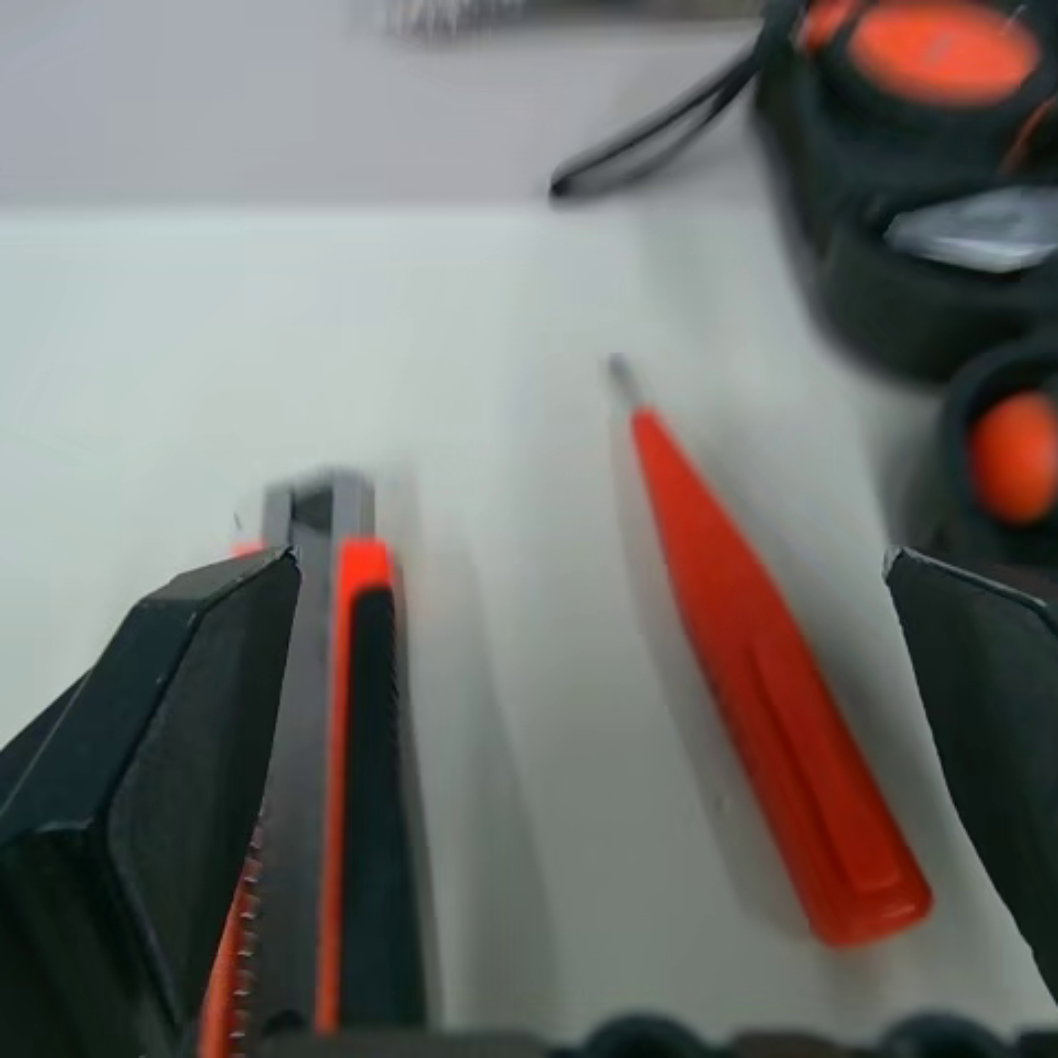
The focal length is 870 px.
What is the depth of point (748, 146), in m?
0.245
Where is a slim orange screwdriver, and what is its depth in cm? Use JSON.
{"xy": [858, 880], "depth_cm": 12.1}
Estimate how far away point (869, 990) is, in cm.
11.6
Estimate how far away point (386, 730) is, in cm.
13.8
